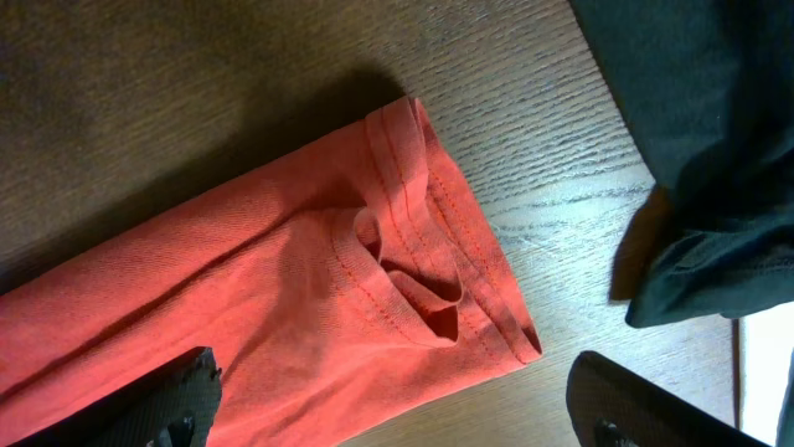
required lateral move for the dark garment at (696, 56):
Right
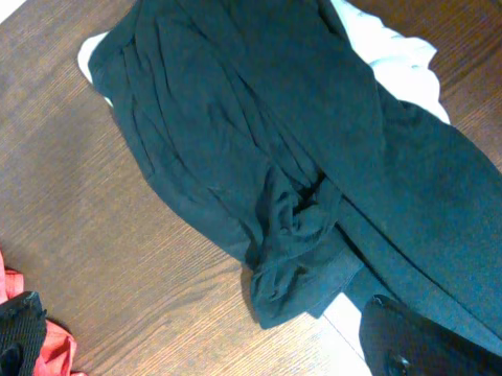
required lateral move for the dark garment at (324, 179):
Right
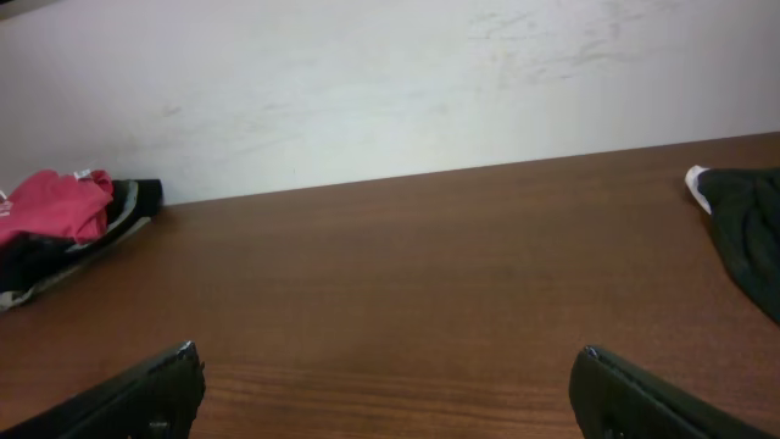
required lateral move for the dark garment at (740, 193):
Right
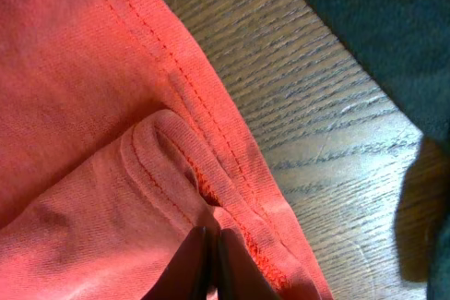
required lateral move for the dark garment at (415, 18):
Right
